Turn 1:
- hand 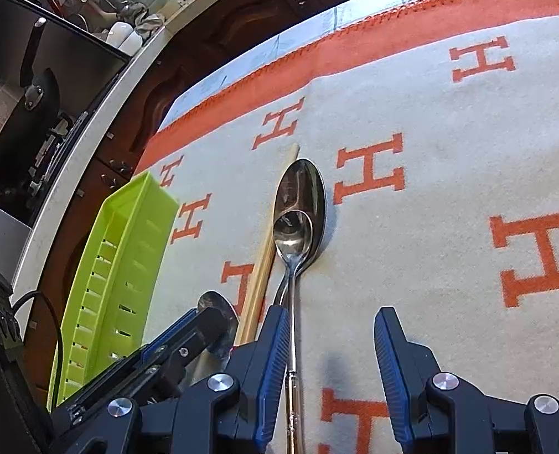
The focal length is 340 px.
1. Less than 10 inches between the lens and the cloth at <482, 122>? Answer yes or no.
Yes.
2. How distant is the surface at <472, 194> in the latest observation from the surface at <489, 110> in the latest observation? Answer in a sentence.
It comes to 2.4 inches.
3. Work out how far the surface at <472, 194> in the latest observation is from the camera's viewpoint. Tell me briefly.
Looks like 5.8 inches.
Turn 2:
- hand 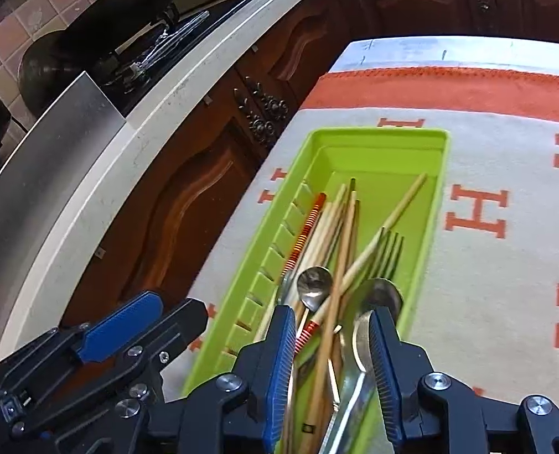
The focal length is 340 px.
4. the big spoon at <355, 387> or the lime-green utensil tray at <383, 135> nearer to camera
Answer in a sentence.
The closer one is the big spoon.
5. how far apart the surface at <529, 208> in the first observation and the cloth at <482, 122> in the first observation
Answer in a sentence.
That's roughly 2.5 inches.
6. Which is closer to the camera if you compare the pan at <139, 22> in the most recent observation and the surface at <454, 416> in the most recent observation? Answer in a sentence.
I'd say the surface at <454, 416> in the most recent observation.
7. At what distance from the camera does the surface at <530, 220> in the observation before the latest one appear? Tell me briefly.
Looks like 4.8 inches.
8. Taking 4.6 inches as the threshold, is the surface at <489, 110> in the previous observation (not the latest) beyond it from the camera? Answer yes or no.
Yes.
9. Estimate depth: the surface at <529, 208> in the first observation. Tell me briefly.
Depth: 4.9 inches.
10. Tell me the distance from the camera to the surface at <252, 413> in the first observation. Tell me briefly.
2.8 inches.
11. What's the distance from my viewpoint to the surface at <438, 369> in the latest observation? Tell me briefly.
Roughly 6.9 inches from the viewpoint.
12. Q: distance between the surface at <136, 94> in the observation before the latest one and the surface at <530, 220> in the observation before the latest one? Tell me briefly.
Just about 29.0 inches.
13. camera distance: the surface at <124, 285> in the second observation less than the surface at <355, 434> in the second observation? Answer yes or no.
No.
